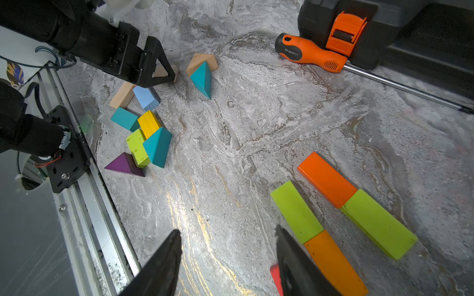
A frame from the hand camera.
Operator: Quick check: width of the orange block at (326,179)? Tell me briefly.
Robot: Just about 3.1cm.
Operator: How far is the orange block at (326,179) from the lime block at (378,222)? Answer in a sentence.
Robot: It comes to 5.9cm.
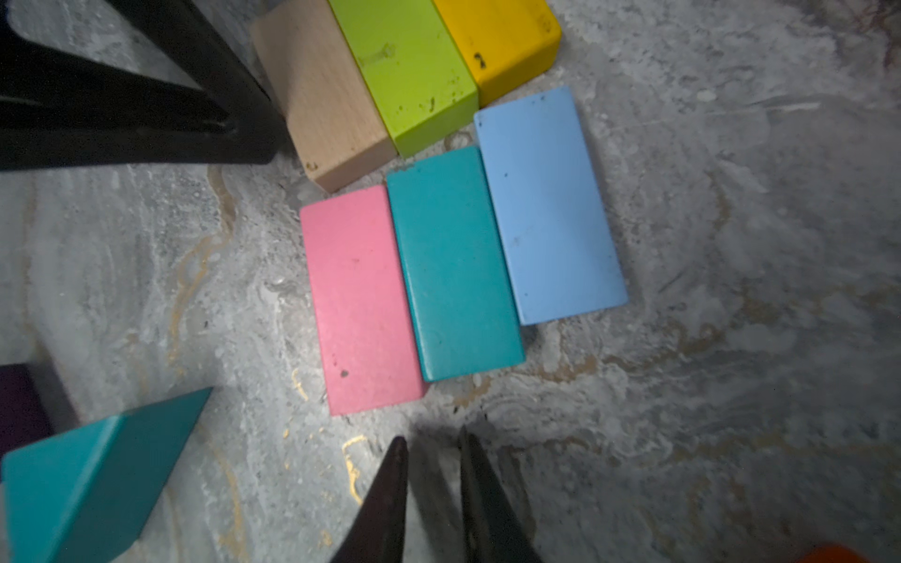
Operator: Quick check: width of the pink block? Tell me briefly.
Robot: Just about 2.8cm.
